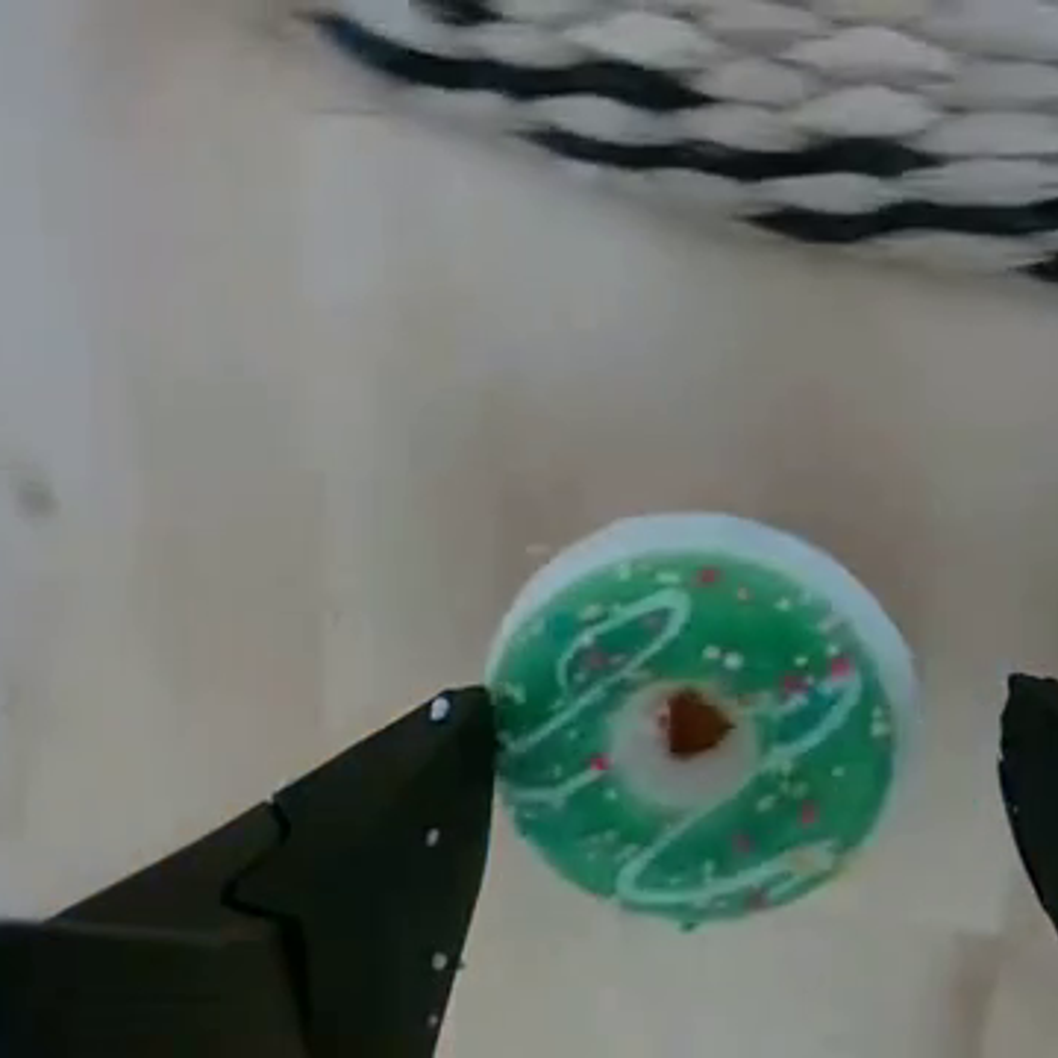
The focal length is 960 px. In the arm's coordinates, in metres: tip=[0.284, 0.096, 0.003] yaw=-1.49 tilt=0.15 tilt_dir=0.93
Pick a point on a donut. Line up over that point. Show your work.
Donut: at (697, 659)
Spot straight below the gripper: (739, 705)
Error right in the image ≈ -0.004 m
Error up in the image ≈ 0.007 m
Image right, in the arm's axes = (cos(yaw), sin(yaw)) = (cos(-1.49), sin(-1.49)) = (0.081, -0.997)
Image up, in the arm's axes = (-sin(yaw), cos(yaw)) = (0.997, 0.081)
Move = error right · image right + error up · image up = -0.004 · (0.081, -0.997) + 0.007 · (0.997, 0.081) = (0.007, 0.005) m
Target = tip + move = (0.284, 0.096) + (0.007, 0.005) = (0.291, 0.101) m
Distance to move = √(0.007² + 0.005²) = 0.009 m
Lined up before the move (within 0.02 m)? 0.009 < 0.02, so yes
